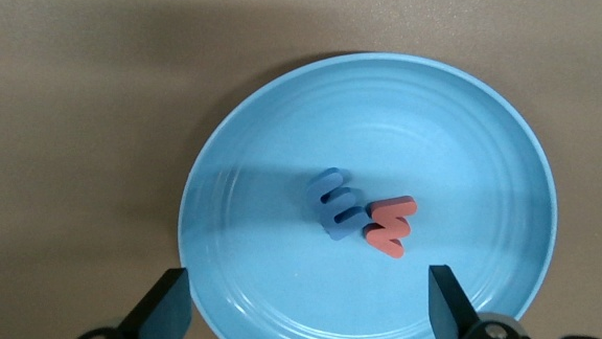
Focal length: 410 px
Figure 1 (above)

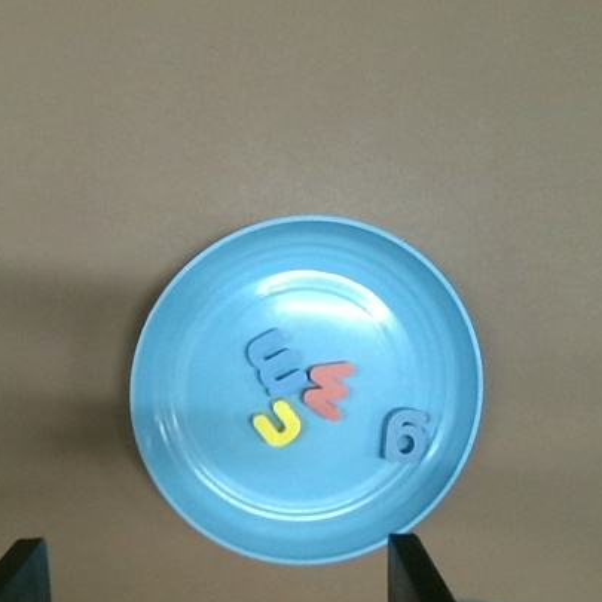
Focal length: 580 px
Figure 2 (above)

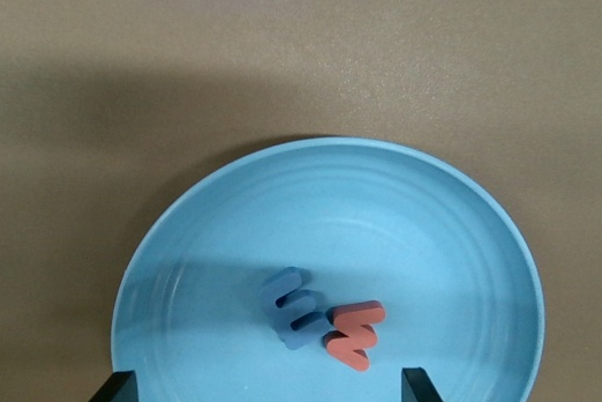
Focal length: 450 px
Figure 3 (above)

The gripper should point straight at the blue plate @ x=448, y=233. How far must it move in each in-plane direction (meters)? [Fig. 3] right: 0.081; up: 0.044
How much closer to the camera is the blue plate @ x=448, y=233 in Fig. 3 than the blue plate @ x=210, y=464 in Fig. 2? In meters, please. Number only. 0.126
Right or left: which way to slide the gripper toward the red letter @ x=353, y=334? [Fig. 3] right
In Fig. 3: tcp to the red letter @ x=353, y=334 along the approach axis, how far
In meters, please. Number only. 0.050
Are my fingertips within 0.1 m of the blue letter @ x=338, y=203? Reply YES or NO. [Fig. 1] YES.
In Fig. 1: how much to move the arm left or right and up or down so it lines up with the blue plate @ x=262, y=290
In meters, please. left: 0.031; down: 0.043
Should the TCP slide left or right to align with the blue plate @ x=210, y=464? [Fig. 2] left
